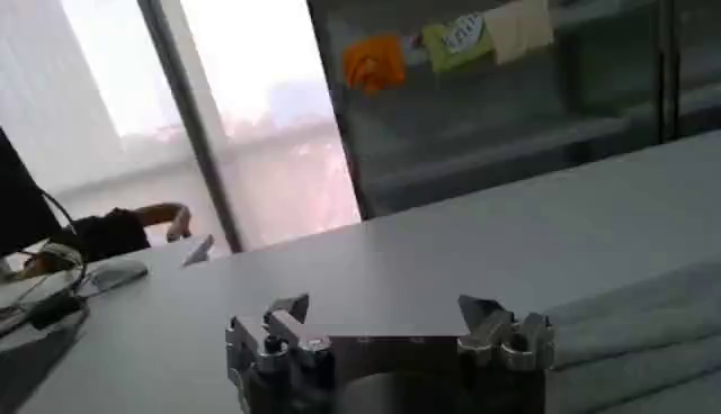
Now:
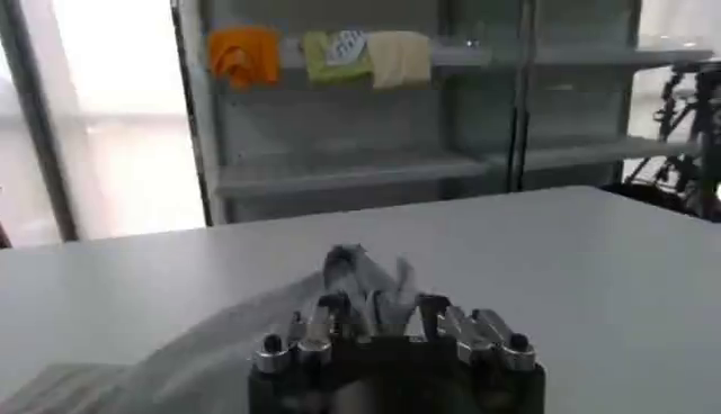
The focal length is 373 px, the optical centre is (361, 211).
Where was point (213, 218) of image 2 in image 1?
[366, 213]
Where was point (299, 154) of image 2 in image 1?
[421, 145]
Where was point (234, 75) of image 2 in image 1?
[367, 83]
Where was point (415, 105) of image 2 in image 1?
[531, 73]
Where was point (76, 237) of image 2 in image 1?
[240, 249]
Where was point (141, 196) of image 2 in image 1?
[286, 206]
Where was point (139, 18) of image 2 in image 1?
[266, 53]
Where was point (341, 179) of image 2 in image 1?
[475, 160]
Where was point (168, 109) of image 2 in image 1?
[299, 126]
